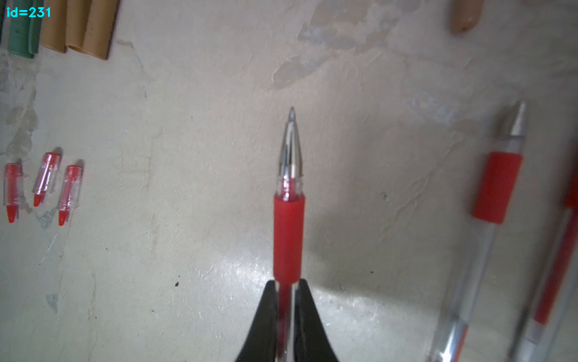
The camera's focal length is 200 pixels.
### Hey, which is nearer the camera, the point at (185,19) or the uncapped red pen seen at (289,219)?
uncapped red pen seen at (289,219)

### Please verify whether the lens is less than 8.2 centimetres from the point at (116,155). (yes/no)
no

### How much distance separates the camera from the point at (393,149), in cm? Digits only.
10.8

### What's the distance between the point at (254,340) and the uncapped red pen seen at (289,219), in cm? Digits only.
3.8

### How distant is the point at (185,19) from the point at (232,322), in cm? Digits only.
19.4

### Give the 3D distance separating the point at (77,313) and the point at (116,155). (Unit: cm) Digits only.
13.8

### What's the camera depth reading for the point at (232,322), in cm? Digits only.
13.7

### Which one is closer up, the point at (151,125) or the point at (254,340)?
point at (254,340)

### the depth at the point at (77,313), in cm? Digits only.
17.7

